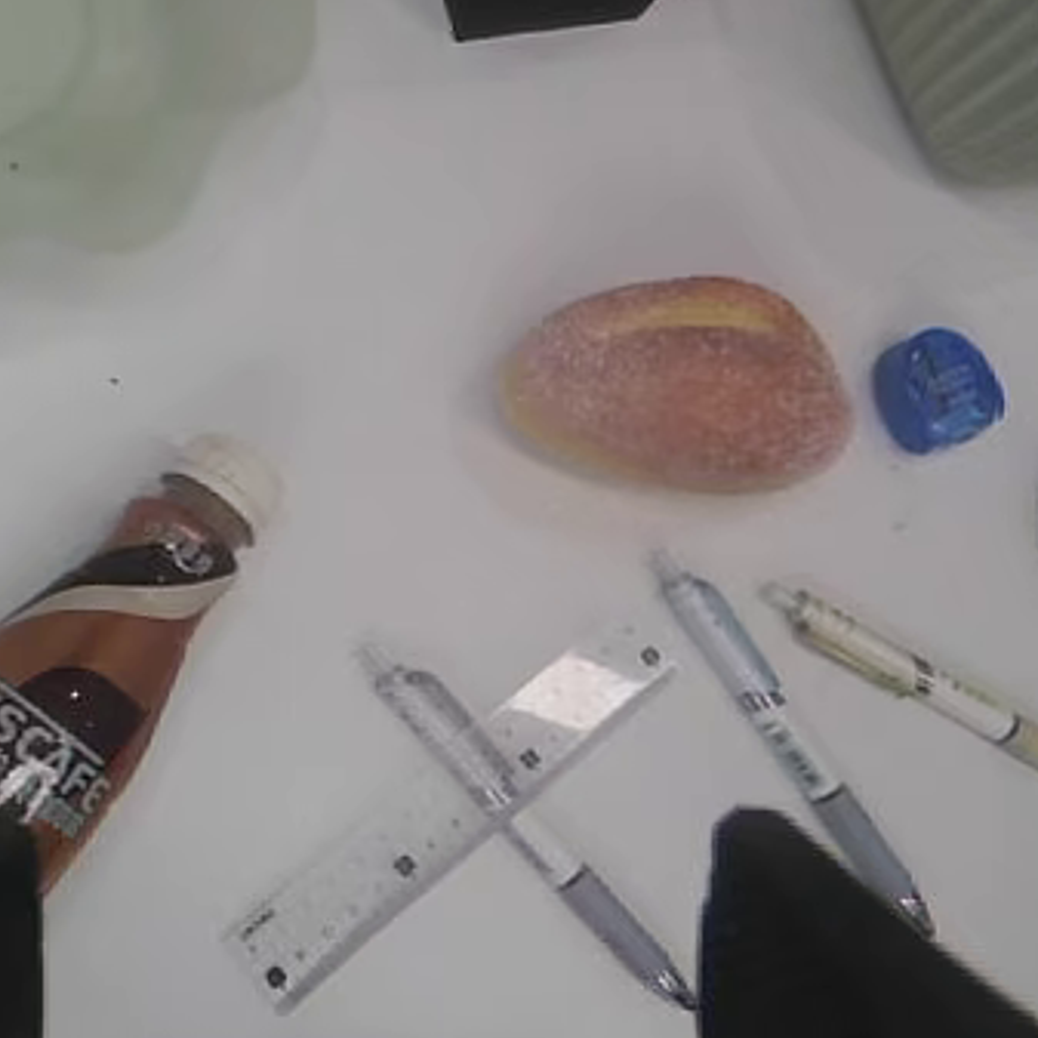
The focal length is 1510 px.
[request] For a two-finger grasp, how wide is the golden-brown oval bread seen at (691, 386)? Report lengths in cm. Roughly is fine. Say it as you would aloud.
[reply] Six centimetres
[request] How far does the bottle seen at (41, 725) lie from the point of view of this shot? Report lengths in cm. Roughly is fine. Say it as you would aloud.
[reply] Thirty-nine centimetres
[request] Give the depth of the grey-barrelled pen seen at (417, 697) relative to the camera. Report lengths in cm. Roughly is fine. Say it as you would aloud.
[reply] Forty-six centimetres
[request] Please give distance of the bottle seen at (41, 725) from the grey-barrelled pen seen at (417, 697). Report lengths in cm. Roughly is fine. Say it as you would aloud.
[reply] Twelve centimetres
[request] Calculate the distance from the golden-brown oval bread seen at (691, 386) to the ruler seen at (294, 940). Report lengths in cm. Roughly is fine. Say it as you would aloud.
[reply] Twenty centimetres
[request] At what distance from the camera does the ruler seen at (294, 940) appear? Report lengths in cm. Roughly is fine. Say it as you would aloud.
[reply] Forty-five centimetres
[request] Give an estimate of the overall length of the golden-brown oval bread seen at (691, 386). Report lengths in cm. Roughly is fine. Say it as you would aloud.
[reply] Ten centimetres
